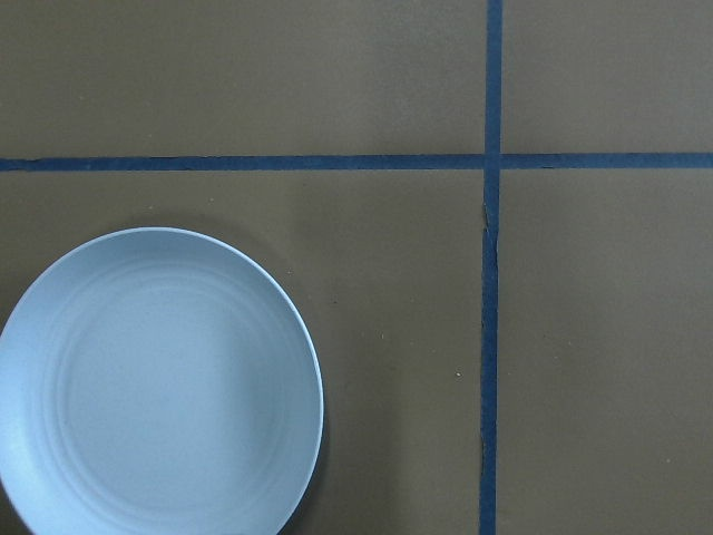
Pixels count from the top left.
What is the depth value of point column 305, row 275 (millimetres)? 355
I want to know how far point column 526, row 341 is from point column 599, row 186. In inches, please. 4.4
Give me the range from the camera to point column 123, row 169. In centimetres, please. 37.4
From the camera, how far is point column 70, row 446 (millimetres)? 361
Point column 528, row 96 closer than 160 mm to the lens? no
